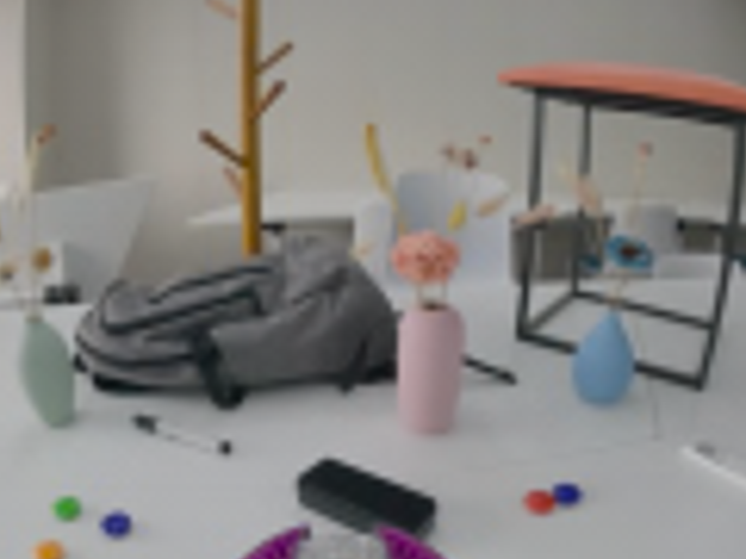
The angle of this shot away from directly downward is 74°.
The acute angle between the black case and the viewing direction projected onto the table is 56°.
